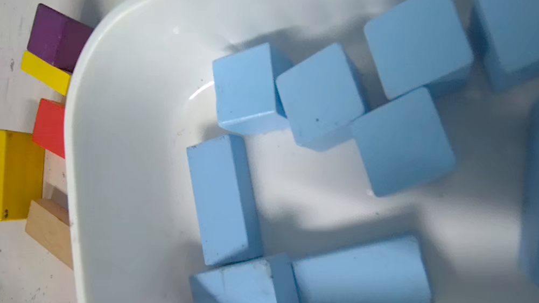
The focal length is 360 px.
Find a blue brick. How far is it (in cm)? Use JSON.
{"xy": [320, 86], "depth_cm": 14.9}
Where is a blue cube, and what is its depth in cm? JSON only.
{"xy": [406, 151], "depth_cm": 13.4}
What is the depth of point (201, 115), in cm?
21.0
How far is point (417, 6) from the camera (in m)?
0.132
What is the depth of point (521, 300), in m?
0.142
